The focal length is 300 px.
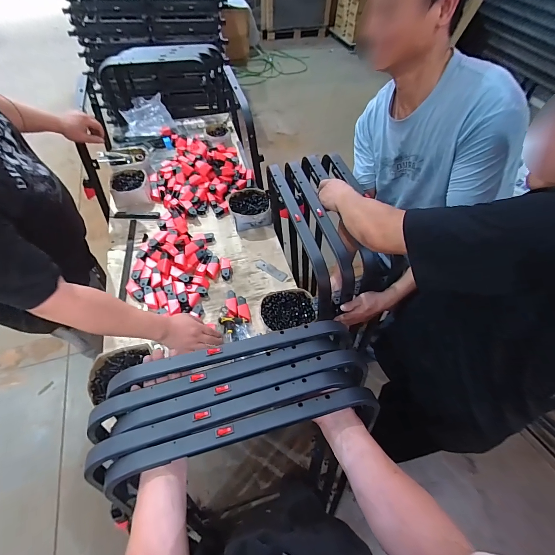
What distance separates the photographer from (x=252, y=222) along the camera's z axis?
1124 millimetres

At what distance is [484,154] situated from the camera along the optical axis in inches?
26.25

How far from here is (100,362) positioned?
773 millimetres

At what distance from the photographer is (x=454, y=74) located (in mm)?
675

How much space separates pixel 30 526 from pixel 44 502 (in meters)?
0.086

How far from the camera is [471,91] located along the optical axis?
652 mm

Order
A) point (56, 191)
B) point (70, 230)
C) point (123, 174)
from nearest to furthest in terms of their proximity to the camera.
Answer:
1. point (56, 191)
2. point (70, 230)
3. point (123, 174)

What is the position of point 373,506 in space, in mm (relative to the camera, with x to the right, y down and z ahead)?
(142, 339, 451)

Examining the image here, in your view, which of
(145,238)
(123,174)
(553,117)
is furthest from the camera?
(123,174)

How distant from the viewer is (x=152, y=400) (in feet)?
1.705

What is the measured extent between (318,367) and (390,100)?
728mm

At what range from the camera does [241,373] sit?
0.544 m

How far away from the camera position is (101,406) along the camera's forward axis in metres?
0.521

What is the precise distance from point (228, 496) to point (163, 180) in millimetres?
1357

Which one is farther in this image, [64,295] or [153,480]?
[64,295]

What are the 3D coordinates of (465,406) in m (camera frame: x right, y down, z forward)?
(0.397, 0.273, 0.644)

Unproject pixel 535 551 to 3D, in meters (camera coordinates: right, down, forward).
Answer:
(1.006, 1.066, 1.187)

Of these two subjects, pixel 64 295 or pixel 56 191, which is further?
pixel 56 191

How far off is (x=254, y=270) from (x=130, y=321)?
0.461 meters

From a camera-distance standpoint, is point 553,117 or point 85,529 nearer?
point 553,117

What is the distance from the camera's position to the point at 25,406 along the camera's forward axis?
1435 millimetres

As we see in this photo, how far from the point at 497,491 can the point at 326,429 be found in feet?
4.242

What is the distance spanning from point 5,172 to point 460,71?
3.307 feet
